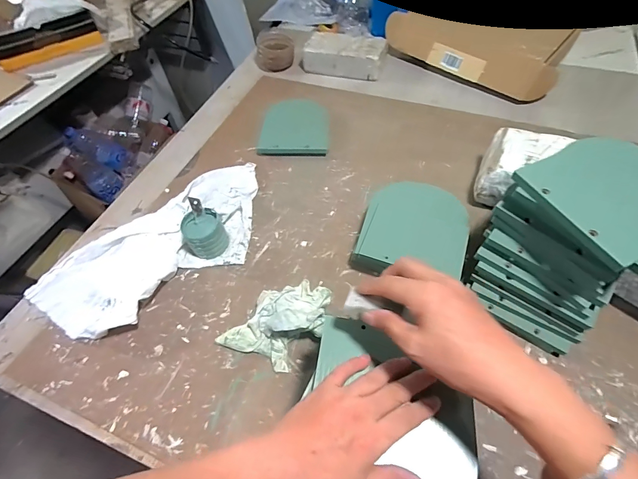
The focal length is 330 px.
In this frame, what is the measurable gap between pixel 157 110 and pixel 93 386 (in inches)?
66.25

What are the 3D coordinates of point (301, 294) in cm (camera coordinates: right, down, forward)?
(-2.6, 7.9, 47.8)

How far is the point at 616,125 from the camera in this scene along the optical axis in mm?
754

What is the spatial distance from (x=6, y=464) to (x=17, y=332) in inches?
48.38

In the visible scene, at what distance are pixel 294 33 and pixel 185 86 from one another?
849mm

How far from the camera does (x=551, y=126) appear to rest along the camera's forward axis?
28.79 inches

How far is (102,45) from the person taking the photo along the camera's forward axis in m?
1.105

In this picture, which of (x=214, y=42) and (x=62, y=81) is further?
(x=214, y=42)

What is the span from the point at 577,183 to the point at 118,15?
145.8 cm

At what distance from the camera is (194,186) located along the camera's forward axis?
26.38 inches

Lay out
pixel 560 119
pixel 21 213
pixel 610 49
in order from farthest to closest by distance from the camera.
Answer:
pixel 21 213, pixel 610 49, pixel 560 119

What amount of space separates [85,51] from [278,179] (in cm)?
98.1

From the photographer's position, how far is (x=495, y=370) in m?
0.227

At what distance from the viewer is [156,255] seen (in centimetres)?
54.6

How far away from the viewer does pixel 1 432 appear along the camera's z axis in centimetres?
127.7

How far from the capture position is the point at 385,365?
0.310 meters

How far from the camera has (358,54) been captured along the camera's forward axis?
2.783ft

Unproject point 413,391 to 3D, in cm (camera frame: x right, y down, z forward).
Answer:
(8.6, 13.7, 30.0)

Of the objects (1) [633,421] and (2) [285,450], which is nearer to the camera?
(2) [285,450]

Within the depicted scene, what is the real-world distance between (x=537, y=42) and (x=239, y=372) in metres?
0.935

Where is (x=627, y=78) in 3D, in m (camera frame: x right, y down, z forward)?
(0.796, -0.415, 0.857)

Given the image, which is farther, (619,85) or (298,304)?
(619,85)

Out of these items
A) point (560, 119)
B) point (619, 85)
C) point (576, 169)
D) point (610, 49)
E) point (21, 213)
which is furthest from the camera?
point (21, 213)
